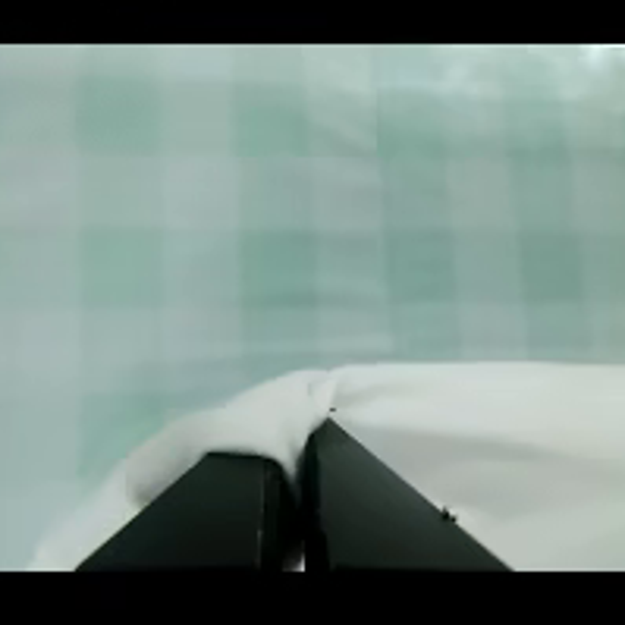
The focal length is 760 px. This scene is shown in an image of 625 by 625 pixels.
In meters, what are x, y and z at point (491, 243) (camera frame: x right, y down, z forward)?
(0.094, -0.036, 0.399)

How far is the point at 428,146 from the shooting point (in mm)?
402

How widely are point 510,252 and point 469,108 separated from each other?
8.3 centimetres

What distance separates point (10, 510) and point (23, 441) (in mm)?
30

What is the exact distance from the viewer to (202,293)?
36.1cm

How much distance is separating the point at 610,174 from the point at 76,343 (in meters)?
0.300

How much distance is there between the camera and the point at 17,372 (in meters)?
0.335

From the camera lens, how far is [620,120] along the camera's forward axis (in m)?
0.433

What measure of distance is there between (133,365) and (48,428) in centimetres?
4.6

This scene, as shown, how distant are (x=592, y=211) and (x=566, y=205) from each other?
0.015 meters

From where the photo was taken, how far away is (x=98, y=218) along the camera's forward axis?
0.355 metres

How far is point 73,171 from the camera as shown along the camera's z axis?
13.98 inches

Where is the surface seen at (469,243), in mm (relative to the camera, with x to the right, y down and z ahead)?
(82, -36, 396)

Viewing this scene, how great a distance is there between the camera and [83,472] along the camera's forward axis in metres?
0.335

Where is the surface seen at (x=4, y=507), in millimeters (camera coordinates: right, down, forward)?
(-134, 85, 325)

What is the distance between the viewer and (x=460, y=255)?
1.291 feet

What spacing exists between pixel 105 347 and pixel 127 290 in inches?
1.12

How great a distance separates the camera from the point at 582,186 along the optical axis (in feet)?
1.370
